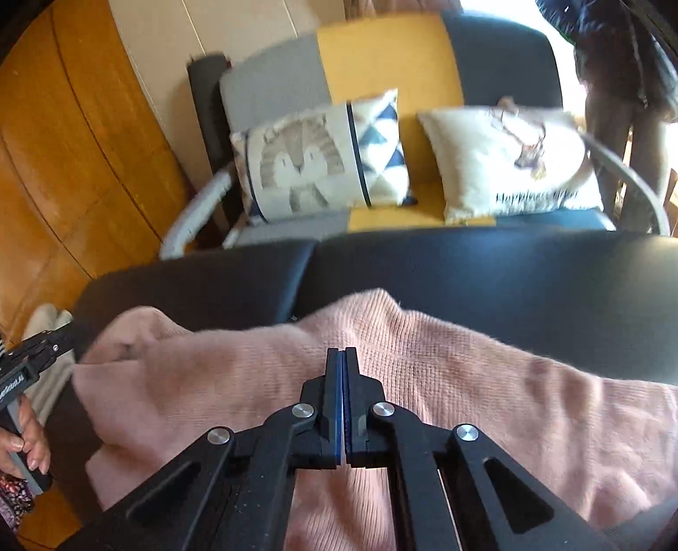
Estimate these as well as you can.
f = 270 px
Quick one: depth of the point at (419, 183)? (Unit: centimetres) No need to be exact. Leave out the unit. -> 71
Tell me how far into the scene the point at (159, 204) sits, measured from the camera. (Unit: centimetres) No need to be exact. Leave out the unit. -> 101
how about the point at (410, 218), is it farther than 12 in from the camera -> Yes.
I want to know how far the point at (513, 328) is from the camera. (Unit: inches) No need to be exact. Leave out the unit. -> 8
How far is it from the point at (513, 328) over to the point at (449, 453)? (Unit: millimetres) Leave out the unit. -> 184
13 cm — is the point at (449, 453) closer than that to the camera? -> Yes.
